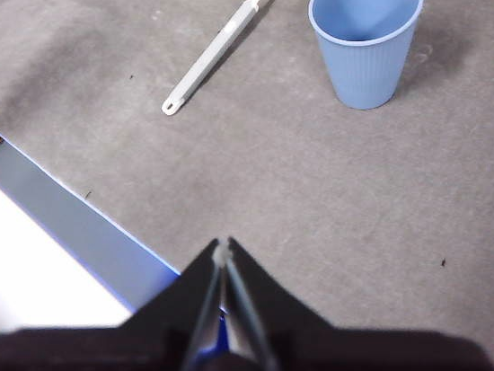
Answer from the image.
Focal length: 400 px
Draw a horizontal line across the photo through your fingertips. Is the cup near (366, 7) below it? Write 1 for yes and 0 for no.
0.
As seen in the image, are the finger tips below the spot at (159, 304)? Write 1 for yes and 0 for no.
0.
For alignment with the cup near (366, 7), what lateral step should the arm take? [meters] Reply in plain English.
Relative to the jaws, the side-to-side position of the cup near (366, 7) is 0.123 m right.
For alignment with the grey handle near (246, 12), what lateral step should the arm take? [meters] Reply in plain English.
Relative to the jaws, the side-to-side position of the grey handle near (246, 12) is 0.026 m right.
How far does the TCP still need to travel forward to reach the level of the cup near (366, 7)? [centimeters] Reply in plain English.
The gripper's remaining advance to be level with the cup near (366, 7) is 26.5 cm.
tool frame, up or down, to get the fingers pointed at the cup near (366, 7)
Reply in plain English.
In gripper coordinates, the vertical direction toward the cup near (366, 7) is up.
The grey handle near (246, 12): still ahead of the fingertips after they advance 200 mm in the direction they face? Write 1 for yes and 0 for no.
1
